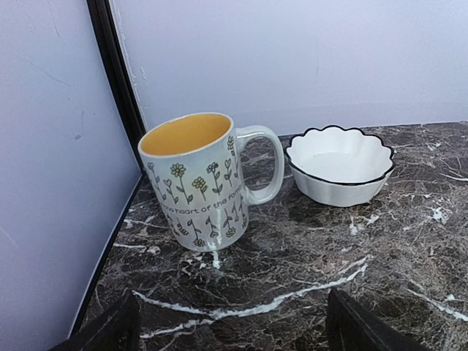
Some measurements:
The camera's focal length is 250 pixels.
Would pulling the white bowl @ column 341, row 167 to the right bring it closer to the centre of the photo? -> No.
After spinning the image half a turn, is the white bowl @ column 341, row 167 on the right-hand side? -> No.
